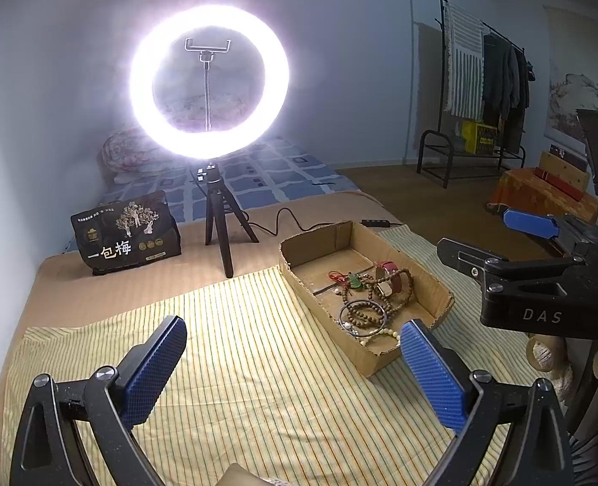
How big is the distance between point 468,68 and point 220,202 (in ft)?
6.954

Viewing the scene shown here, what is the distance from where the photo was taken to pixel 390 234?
0.571m

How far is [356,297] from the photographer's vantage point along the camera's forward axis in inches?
16.21

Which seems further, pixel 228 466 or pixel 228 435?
pixel 228 435

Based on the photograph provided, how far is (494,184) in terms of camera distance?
1842 mm

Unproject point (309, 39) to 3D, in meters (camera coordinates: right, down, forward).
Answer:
(0.084, -1.356, 1.355)

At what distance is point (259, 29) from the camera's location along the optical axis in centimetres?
28.3

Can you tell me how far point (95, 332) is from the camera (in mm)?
330

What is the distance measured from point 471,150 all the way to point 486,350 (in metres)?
2.019

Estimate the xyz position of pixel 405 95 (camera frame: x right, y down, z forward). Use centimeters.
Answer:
(87.8, -120.1, 176.8)

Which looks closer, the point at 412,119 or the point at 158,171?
the point at 158,171

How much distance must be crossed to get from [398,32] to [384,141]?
960mm

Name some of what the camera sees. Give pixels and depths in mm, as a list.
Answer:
- striped cloth [248,381]: 296 mm

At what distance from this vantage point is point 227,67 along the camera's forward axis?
1.043 feet

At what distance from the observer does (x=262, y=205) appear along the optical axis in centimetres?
72.8

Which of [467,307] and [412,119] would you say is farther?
[412,119]

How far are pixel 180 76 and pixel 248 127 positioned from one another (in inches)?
5.80

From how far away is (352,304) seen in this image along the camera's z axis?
0.401m
